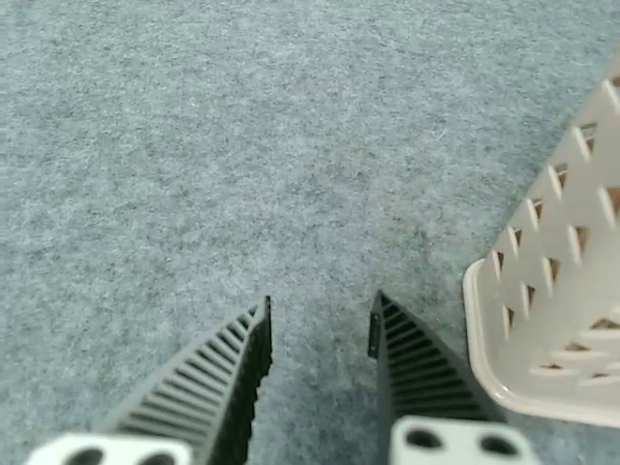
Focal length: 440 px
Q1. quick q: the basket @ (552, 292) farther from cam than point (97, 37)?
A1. No

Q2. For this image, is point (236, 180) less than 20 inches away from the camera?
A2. Yes

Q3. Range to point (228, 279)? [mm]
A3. 183 millimetres

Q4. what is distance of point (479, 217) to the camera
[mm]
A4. 209 millimetres

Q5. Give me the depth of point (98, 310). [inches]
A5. 6.8 inches

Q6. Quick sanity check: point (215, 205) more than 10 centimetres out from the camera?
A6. Yes

